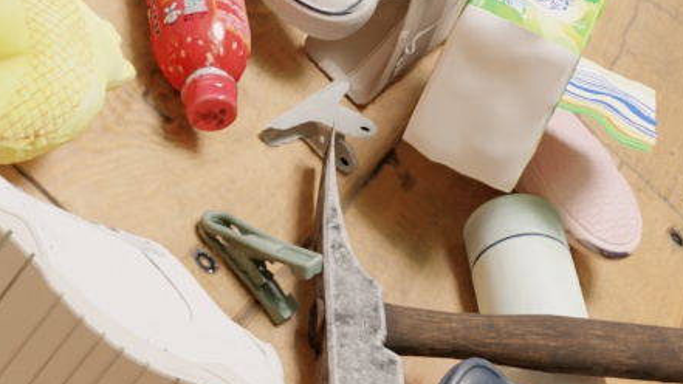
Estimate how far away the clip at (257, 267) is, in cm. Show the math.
Opposite edges: (201, 215), (311, 281)
Physical span: about 7.1 cm
Apparent span = sqrt((311 - 201)^2 + (281 - 215)^2) = 128 px
Focal length: about 1420 px
Distance from the camera = focal length * physical span / apparent span = 1420 * 7.1 / 128 = 78.8 cm
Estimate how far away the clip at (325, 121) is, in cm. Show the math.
Opposite edges: (262, 141), (348, 84)
Physical span: about 6.7 cm
Apparent span = sqrt((348 - 262)^2 + (141 - 84)^2) = 103 px
Distance from the camera = focal length * physical span / apparent span = 1420 * 6.7 / 103 = 92.4 cm
